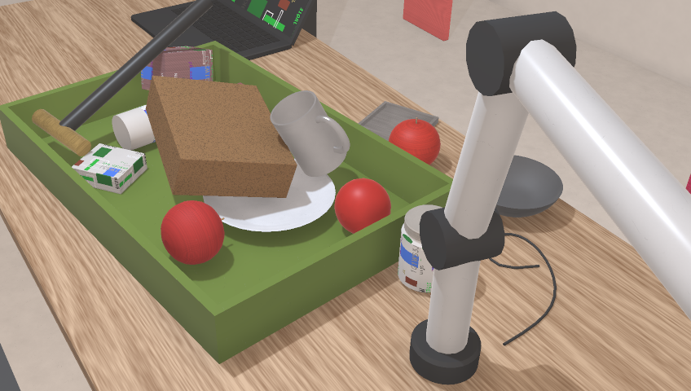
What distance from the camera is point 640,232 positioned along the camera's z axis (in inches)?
18.35

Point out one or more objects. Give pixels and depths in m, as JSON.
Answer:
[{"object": "box", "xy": [111, 168], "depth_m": 1.149}]

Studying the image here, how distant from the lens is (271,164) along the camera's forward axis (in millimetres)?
1074

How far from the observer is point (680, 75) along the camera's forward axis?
3.46 metres

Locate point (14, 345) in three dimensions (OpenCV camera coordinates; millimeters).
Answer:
(-882, 400, 2079)

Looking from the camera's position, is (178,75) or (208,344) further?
(178,75)

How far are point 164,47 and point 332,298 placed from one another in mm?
540

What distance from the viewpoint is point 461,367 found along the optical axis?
851mm

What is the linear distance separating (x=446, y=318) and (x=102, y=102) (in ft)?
2.21

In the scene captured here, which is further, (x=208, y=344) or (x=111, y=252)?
(x=111, y=252)

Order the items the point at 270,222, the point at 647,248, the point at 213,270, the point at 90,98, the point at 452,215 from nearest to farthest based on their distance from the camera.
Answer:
the point at 647,248, the point at 452,215, the point at 213,270, the point at 270,222, the point at 90,98

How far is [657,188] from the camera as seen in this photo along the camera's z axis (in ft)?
1.54

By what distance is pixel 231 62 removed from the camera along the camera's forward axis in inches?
54.55

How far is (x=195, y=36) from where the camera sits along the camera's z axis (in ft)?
5.22

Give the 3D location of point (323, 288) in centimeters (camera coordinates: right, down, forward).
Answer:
(-2.7, 11.4, 95.3)

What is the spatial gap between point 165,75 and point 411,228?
547 millimetres

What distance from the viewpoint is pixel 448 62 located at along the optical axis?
3.58 meters

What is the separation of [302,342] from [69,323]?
0.917ft
